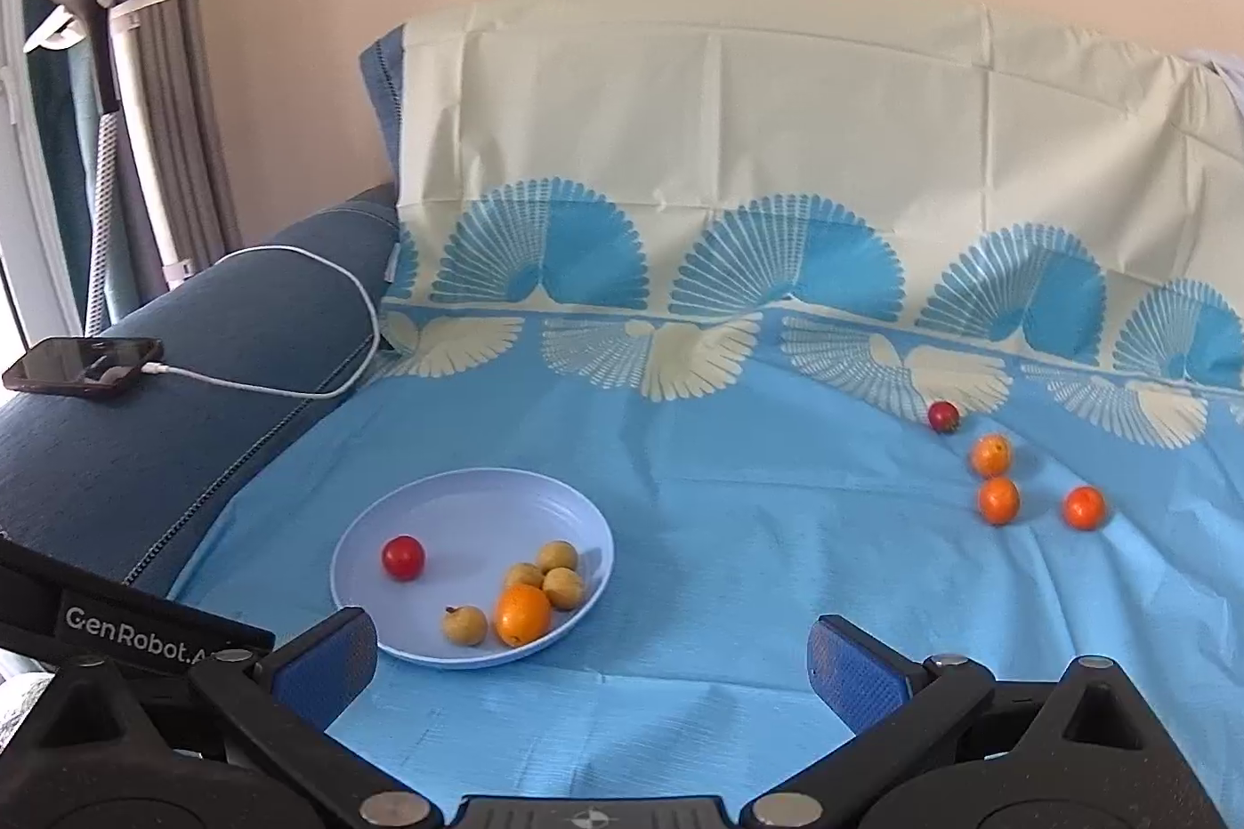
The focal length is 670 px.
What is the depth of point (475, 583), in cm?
43.6
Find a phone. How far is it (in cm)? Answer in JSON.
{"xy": [84, 367], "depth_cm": 40.0}
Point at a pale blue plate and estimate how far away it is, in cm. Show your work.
Position in the image: (458, 501)
Opposite edges: (330, 569), (612, 569)
Size in pixels = 612 - 330 = 282 px
True size ~ 19.1 cm
Depth = focal length * true size / size in pixels = 670 * 19.1 / 282 = 45.4 cm
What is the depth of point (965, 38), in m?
0.543
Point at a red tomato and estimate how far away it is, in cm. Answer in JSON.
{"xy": [402, 556], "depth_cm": 43.4}
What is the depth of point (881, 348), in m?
0.652
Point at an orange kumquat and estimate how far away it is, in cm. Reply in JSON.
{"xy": [522, 612], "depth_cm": 38.4}
